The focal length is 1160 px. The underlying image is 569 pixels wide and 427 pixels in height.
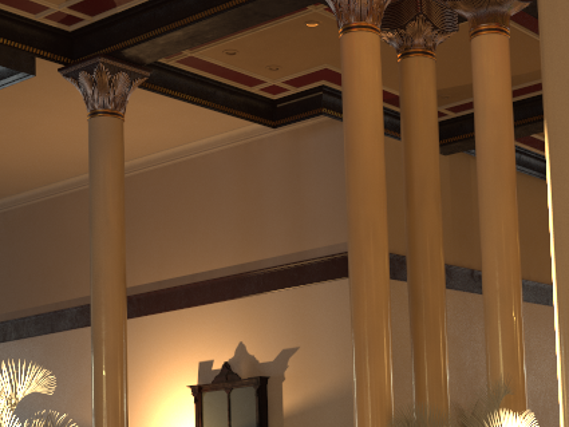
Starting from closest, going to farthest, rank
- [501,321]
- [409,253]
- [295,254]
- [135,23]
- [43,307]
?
[501,321] < [409,253] < [135,23] < [295,254] < [43,307]

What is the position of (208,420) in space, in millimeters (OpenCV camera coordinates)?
(-980, 2822, 16069)

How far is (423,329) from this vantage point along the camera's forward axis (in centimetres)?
1045

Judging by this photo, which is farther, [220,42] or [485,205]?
[220,42]

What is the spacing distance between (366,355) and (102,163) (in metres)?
4.11

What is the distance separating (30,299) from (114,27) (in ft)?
25.6

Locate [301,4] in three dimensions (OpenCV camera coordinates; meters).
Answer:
(0.18, -1.93, 11.35)

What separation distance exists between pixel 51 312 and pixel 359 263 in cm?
980

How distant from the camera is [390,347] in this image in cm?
989

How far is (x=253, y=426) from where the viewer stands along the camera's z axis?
15471 millimetres

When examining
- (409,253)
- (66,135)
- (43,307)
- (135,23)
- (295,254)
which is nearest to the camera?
(409,253)

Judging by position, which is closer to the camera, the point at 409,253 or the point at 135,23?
the point at 409,253

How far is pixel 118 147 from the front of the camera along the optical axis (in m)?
12.7

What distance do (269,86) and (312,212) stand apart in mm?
1837

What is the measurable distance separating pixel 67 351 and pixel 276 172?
479 centimetres

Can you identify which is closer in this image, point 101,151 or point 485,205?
point 485,205

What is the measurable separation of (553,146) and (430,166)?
7.53 meters

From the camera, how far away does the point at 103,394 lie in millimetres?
12066

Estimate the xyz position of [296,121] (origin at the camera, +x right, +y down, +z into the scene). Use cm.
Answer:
(17, -112, 1485)

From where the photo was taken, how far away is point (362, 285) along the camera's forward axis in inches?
391

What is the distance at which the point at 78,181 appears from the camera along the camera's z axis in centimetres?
1881

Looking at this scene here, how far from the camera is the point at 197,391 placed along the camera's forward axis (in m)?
16.2

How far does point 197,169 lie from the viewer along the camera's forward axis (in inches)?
671
